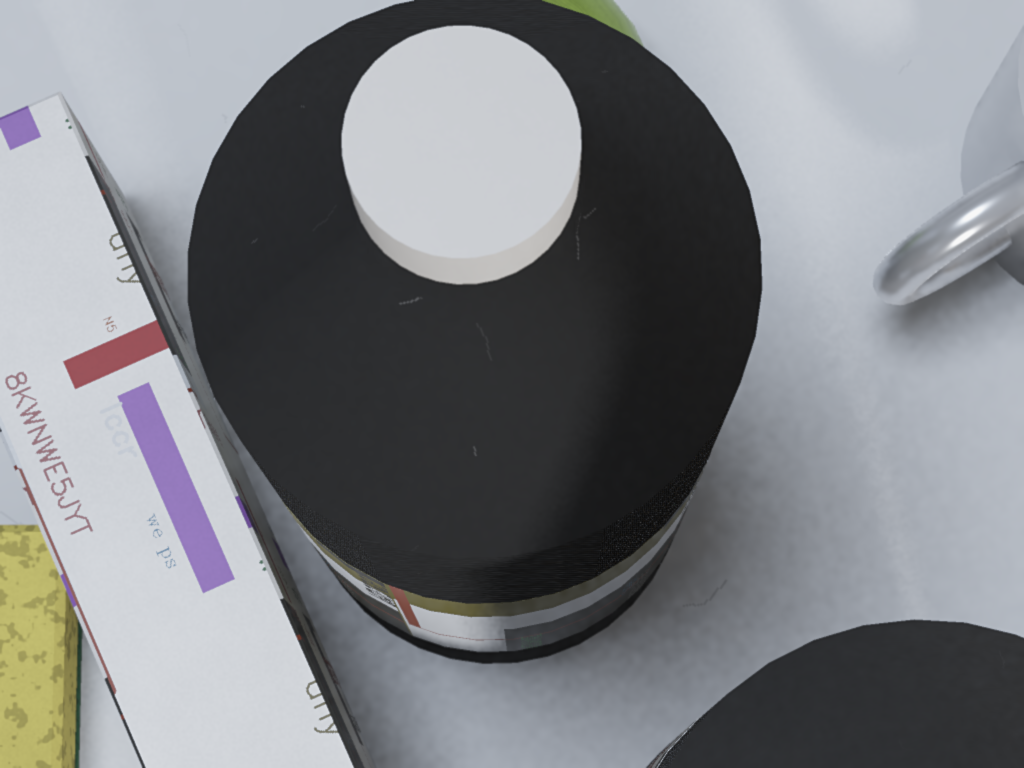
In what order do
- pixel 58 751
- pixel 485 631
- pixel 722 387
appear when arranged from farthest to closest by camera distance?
pixel 58 751 → pixel 485 631 → pixel 722 387

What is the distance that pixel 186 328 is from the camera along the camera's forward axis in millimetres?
667

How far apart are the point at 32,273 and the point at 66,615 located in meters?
0.094

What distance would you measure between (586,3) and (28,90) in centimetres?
14.2

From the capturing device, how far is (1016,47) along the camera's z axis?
1.975ft

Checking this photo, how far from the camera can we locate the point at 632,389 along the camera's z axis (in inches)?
15.98

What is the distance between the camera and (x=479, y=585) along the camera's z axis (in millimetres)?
469

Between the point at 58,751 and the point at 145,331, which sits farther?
the point at 58,751

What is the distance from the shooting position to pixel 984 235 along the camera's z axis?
600 millimetres

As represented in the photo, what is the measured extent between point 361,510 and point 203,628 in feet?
0.494

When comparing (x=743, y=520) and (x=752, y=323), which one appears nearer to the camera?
(x=752, y=323)

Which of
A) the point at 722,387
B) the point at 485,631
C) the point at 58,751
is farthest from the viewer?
the point at 58,751

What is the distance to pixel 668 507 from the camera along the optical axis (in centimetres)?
47.2

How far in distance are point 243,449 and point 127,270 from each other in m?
0.097

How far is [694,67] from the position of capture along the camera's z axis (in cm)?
67.7

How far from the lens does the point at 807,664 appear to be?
416 mm

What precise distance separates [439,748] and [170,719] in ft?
0.347

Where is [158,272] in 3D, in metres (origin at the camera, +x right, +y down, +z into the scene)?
(-0.084, -0.026, 0.670)

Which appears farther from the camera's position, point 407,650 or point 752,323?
point 407,650

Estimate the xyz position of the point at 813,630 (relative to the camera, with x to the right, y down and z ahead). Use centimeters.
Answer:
(7.0, 5.7, 65.4)

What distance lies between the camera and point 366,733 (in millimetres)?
651

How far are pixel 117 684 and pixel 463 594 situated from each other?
0.106 metres

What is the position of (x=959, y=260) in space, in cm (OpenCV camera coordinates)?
(10.2, -2.8, 64.4)
